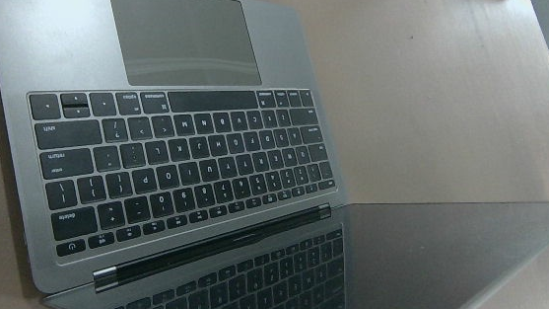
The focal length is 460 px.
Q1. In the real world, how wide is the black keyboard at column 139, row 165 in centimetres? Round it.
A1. 10

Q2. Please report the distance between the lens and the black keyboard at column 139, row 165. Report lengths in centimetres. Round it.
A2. 32

